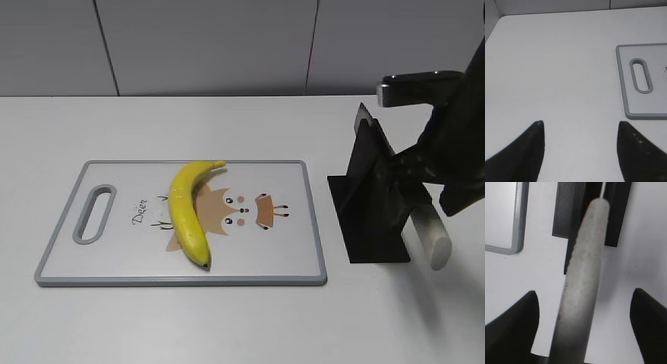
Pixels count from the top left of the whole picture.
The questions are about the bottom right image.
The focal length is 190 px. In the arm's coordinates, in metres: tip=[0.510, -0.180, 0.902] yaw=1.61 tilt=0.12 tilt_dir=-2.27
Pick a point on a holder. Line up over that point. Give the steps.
Holder: pixel (567, 208)
Where the gripper would land: (585, 305)
Offset right in the image ~ -0.028 m
Offset up in the image ~ 0.055 m
Image right, in the arm's axes = (cos(yaw), sin(yaw)) = (cos(1.61), sin(1.61)) = (-0.039, 0.999)
Image up, in the arm's axes = (-sin(yaw), cos(yaw)) = (-0.999, -0.039)
Move = offset right * image right + offset up * image up = -0.028 * (-0.039, 0.999) + 0.055 * (-0.999, -0.039) = (-0.054, -0.030) m
Target = tip + move = (0.510, -0.180) + (-0.054, -0.030) = (0.456, -0.210) m
Distance to move = sqrt((-0.054)**2 + (-0.030)**2) = 0.062 m
Already lined up (within 0.02 m)? 0.062 >= 0.02, so no
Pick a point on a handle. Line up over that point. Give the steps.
Handle: pixel (586, 257)
Where the gripper would land: (585, 305)
Offset right in the image ~ 0.002 m
Offset up in the image ~ 0.039 m
Image right, in the arm's axes = (cos(yaw), sin(yaw)) = (cos(1.61), sin(1.61)) = (-0.039, 0.999)
Image up, in the arm's axes = (-sin(yaw), cos(yaw)) = (-0.999, -0.039)
Move = offset right * image right + offset up * image up = 0.002 * (-0.039, 0.999) + 0.039 * (-0.999, -0.039) = (-0.039, 0.000) m
Target = tip + move = (0.510, -0.180) + (-0.039, 0.000) = (0.471, -0.180) m
Distance to move = sqrt((-0.039)**2 + 0.000**2) = 0.039 m
Already lined up (within 0.02 m)? 0.039 >= 0.02, so no
